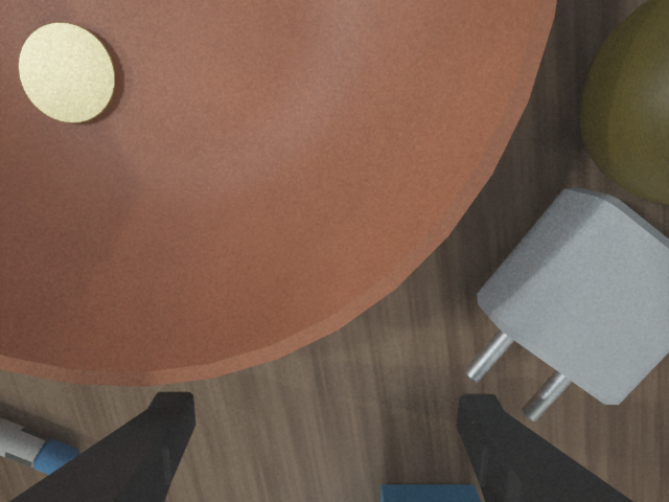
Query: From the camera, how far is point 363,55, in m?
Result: 0.104 m
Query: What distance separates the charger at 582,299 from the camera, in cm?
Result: 10.4 cm
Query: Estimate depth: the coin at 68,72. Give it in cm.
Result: 10.6 cm
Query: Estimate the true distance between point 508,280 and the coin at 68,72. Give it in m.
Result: 0.110 m
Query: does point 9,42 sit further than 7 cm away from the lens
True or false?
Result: true
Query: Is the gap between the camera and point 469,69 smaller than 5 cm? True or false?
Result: false
